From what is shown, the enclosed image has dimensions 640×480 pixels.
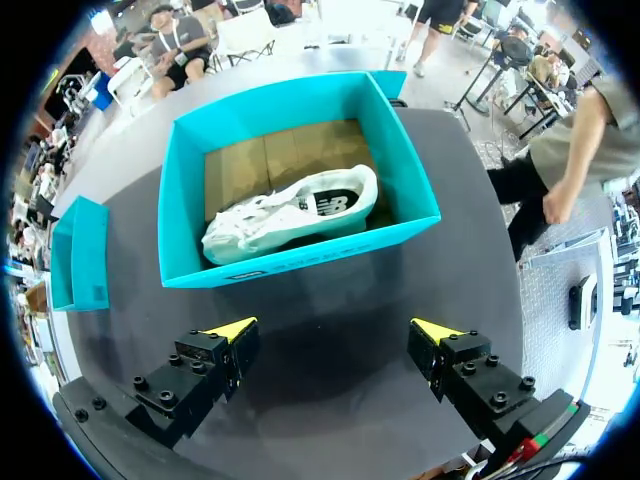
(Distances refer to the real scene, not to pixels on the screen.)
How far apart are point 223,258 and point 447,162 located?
1.649ft

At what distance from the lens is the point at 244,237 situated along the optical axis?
0.265 m

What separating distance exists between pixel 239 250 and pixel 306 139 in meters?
0.265

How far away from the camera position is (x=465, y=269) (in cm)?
37.2

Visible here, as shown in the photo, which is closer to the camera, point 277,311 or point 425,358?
point 425,358

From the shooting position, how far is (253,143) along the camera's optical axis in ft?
1.269

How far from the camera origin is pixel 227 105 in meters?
0.278

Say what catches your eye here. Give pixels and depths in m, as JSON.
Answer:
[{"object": "white shoe", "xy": [289, 215], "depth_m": 0.260}]

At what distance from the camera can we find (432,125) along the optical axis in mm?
436

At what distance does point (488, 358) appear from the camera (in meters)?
0.056

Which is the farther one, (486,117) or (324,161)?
(486,117)

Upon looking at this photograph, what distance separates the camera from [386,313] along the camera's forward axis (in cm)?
35.1

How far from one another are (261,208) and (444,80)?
2.503 metres

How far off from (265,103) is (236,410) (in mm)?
606

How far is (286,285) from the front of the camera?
0.351 meters

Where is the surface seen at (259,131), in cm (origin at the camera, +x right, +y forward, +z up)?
(-15.8, 37.7, 24.1)

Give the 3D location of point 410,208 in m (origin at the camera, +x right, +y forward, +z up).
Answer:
(0.115, 0.302, 0.057)

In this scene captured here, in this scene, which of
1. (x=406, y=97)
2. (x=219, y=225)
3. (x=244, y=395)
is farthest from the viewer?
(x=406, y=97)
